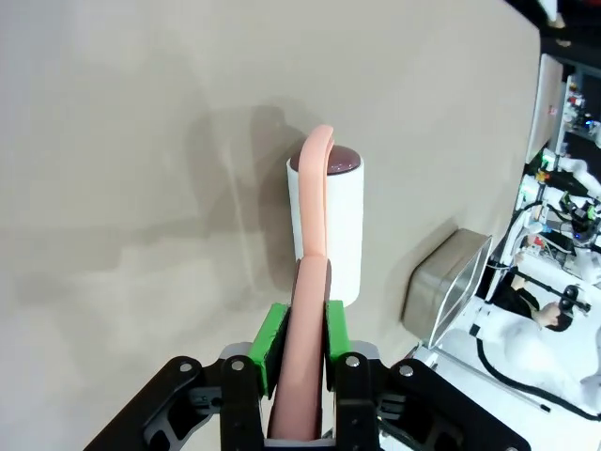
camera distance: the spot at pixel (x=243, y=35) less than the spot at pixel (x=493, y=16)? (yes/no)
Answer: yes
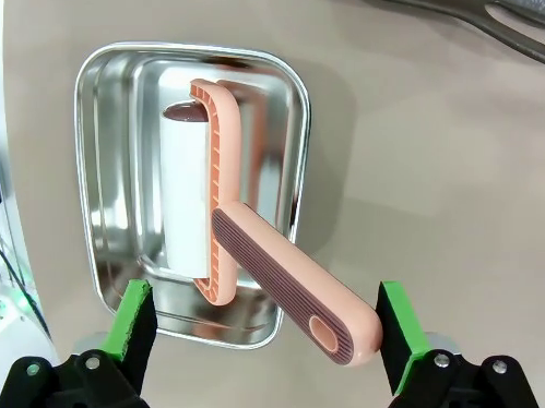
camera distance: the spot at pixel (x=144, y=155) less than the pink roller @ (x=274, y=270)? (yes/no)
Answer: no
